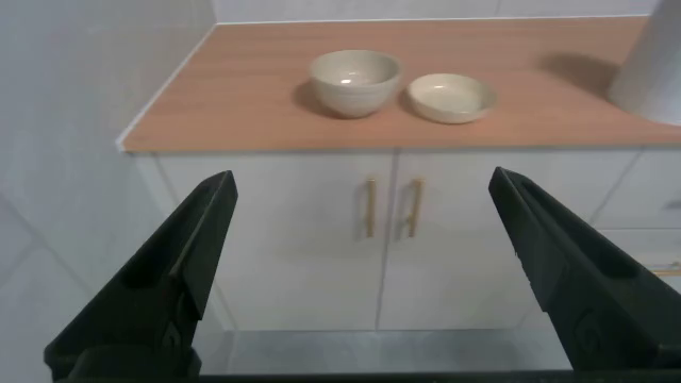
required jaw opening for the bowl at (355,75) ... 11.9 centimeters
